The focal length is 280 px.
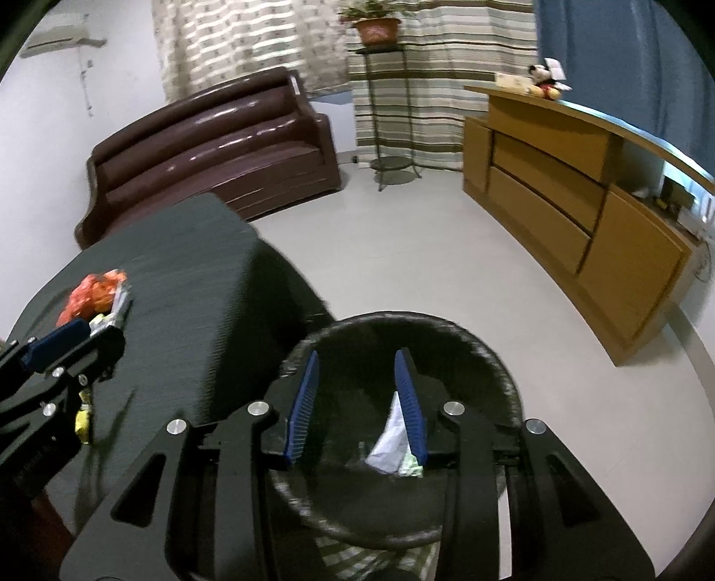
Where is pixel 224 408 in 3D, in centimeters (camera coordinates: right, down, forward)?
(-8.3, 7.4, 14.7)

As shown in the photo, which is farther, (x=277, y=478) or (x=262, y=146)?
(x=262, y=146)

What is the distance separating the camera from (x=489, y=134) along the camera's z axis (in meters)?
0.97

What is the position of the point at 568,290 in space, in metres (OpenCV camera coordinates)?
(0.753, 0.003, 0.780)

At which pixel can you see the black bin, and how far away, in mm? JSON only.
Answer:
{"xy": [446, 330], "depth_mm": 264}

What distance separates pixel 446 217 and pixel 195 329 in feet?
4.26

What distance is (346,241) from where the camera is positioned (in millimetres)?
1249

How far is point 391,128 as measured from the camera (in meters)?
1.59

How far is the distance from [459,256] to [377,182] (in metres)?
0.89

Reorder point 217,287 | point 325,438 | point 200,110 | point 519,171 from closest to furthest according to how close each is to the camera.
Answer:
point 217,287
point 325,438
point 519,171
point 200,110

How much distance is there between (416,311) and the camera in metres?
0.90

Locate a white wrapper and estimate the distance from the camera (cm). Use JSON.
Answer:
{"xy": [390, 440], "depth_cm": 24.3}

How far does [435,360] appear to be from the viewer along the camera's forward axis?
28.0 centimetres

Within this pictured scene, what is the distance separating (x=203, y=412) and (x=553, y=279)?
111.7cm

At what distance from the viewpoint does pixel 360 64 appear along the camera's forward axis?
55.67 inches

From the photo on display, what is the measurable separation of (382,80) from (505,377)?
1.81 metres

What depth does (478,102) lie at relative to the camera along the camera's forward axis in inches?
48.21

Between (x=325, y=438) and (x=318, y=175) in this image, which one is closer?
(x=325, y=438)

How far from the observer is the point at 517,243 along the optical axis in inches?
41.51
